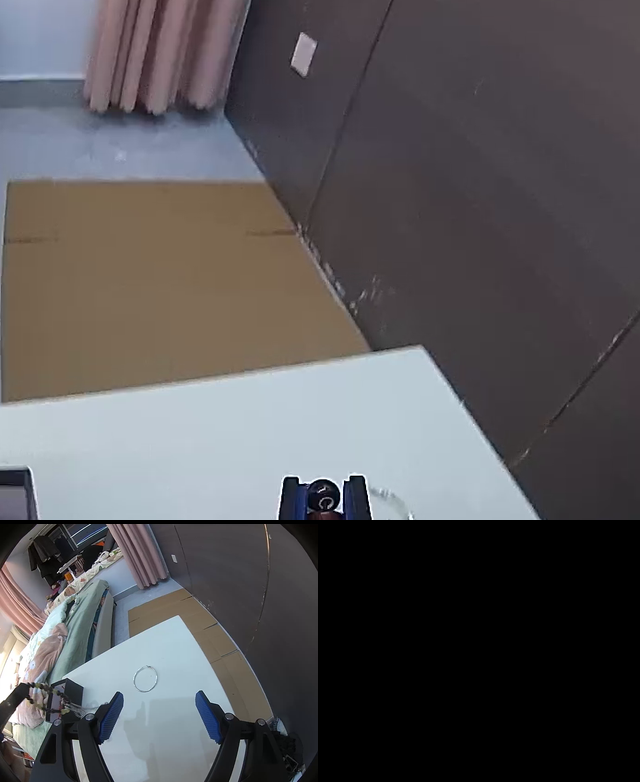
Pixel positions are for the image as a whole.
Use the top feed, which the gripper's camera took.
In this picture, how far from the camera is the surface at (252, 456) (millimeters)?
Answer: 322mm
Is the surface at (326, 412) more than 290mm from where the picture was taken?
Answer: yes
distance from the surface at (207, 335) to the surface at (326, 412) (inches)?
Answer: 27.3in
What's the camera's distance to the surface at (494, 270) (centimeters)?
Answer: 84.9cm
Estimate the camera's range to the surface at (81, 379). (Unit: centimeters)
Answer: 85.6cm
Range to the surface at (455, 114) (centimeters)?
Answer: 92.3cm
